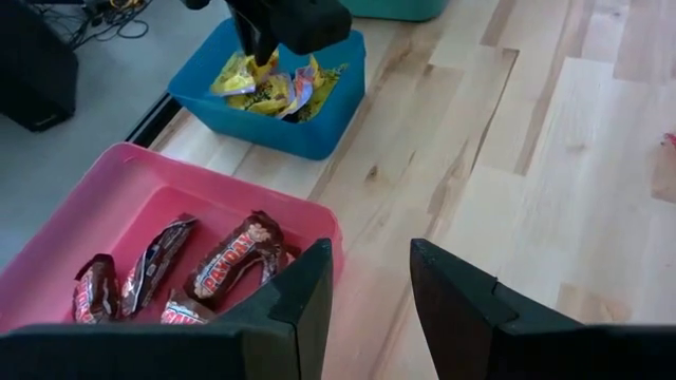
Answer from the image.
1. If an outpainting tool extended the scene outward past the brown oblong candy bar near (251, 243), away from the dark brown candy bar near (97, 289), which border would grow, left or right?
right
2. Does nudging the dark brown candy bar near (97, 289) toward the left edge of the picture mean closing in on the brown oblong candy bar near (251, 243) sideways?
no
